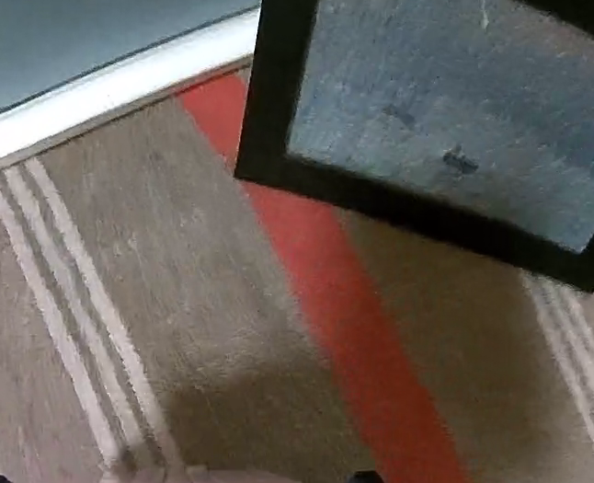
nearer to lens (pixel (157, 267) / pixel (563, 29)):
Pixel (563, 29)
pixel (134, 175) z-depth:
243 millimetres
est. distance pixel (325, 462) to pixel (74, 383):
106 millimetres
